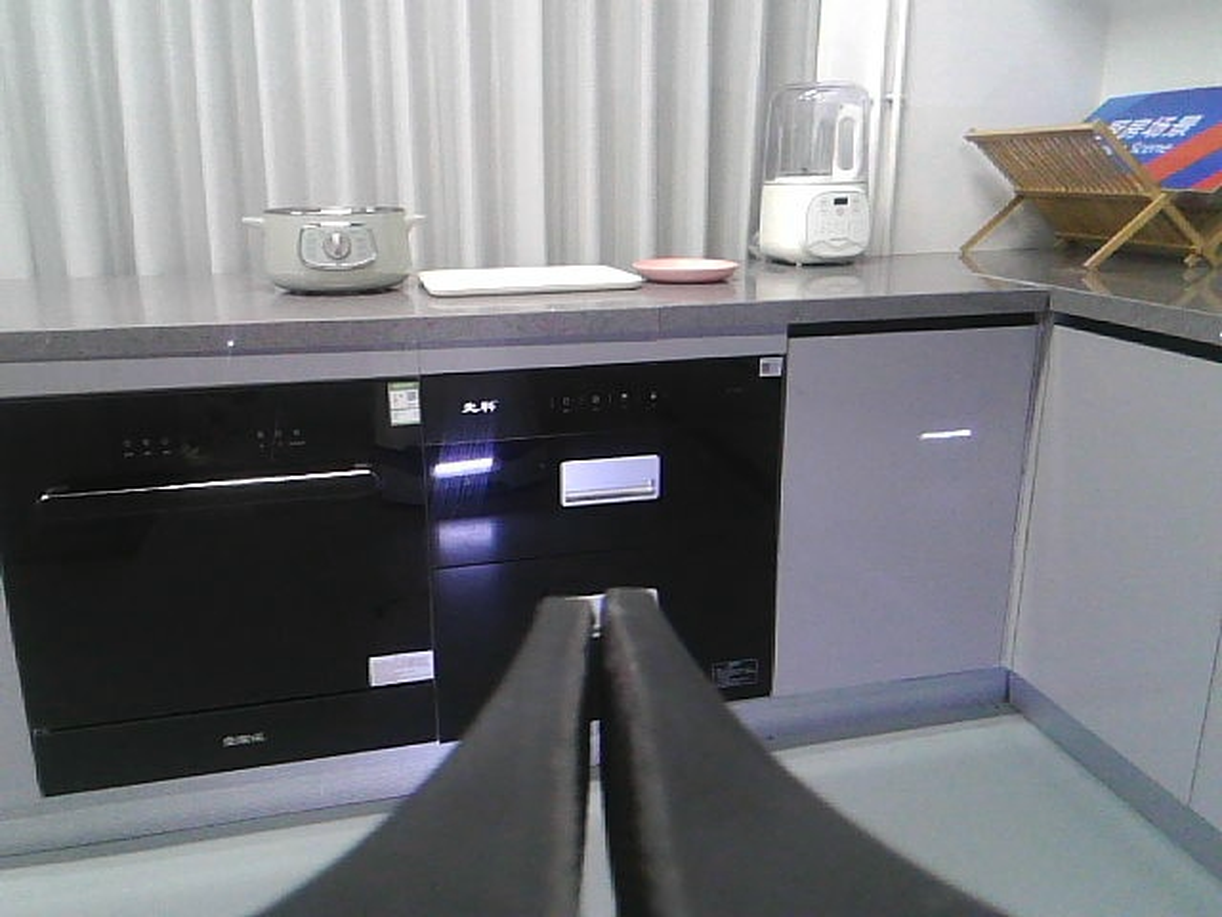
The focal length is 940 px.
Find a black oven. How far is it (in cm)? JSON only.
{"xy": [214, 549], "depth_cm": 136.6}
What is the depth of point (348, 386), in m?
1.340
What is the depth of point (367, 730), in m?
1.508
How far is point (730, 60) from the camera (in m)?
2.100
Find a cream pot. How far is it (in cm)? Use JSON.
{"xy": [319, 249], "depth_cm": 157.6}
